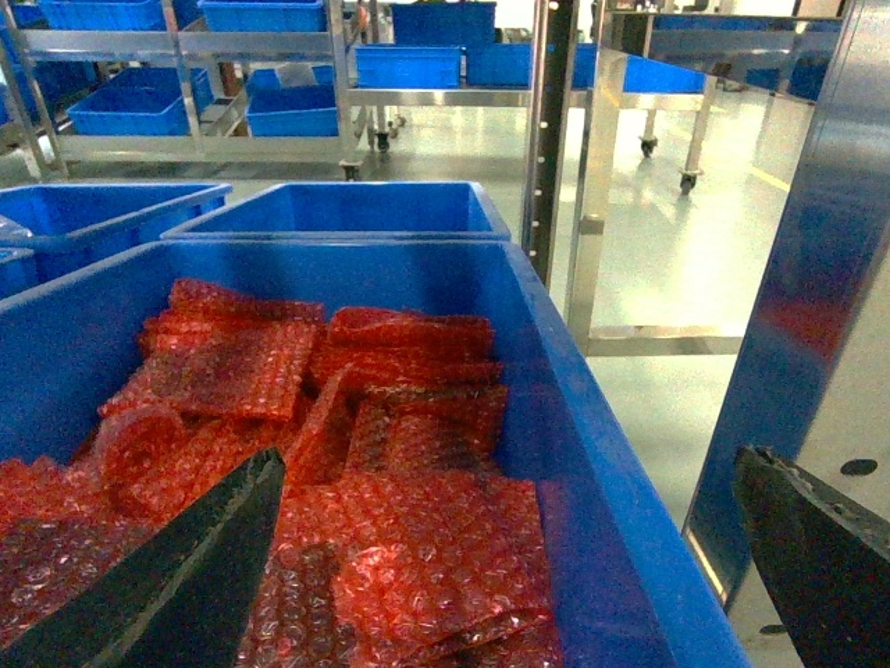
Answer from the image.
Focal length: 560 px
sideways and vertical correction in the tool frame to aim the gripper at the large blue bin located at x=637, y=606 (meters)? 0.04 meters right, then 0.06 meters down.
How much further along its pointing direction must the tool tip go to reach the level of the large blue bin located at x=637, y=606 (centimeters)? 2 centimeters.
